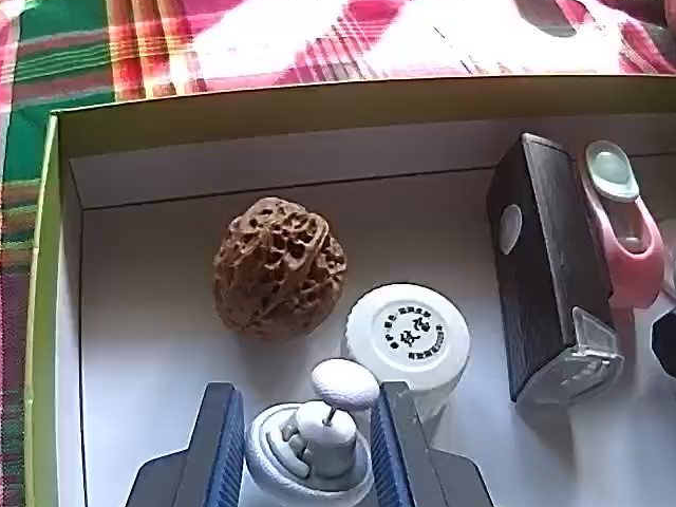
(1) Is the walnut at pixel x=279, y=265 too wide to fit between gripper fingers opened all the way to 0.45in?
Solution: yep
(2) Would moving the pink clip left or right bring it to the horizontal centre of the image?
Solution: left
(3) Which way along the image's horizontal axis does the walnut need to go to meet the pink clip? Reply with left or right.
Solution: right
